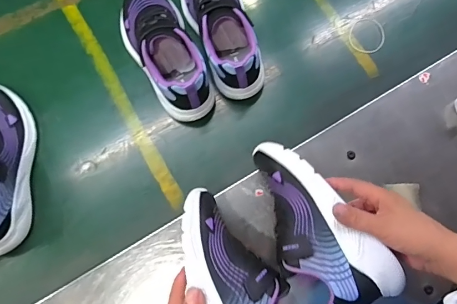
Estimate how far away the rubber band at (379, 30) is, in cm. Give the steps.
Endpoints: (347, 35), (385, 35)
Real size ≈ 6.3 cm
Apparent size = 385 - 347 = 38 px
Focal length ≈ 380 px
Distance from the camera = focal length × real size / apparent size = 380 × 6.3 / 38 = 63.0 cm
